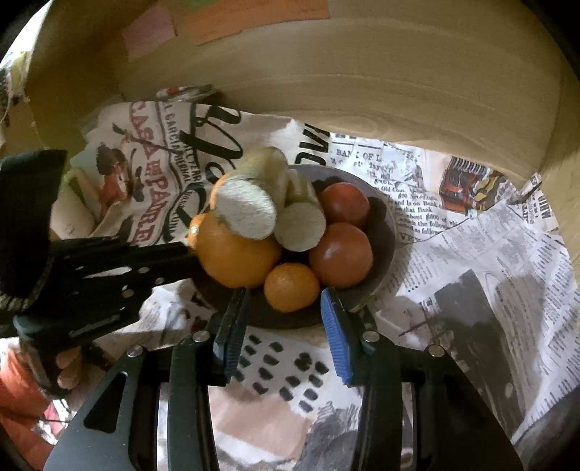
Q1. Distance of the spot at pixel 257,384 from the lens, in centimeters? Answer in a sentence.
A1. The spot at pixel 257,384 lies at roughly 13.3 centimeters from the camera.

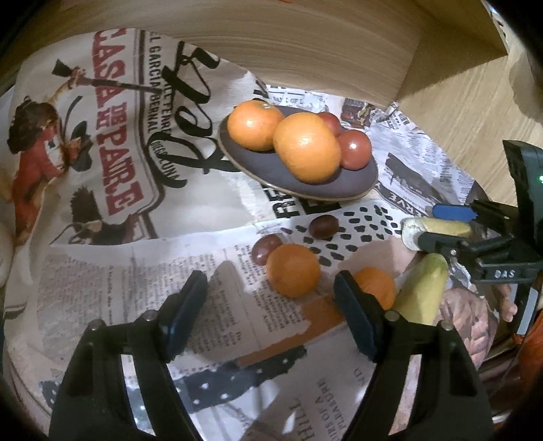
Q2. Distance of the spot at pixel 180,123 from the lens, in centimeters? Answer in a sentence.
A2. The spot at pixel 180,123 lies at roughly 22.4 centimeters from the camera.

